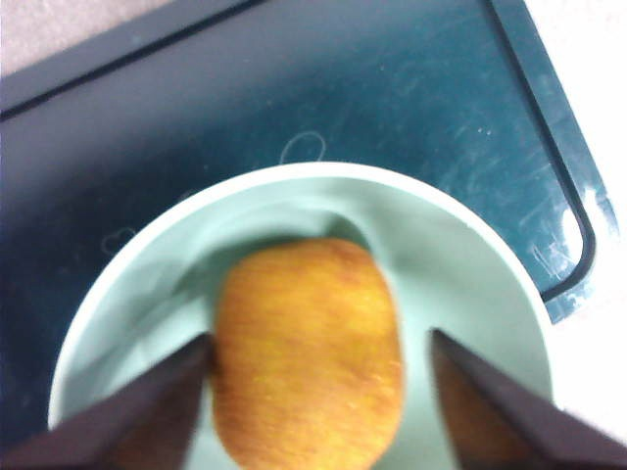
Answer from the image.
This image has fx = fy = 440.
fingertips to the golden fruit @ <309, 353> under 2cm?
yes
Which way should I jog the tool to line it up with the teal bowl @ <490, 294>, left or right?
right
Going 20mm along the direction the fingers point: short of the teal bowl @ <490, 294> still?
no
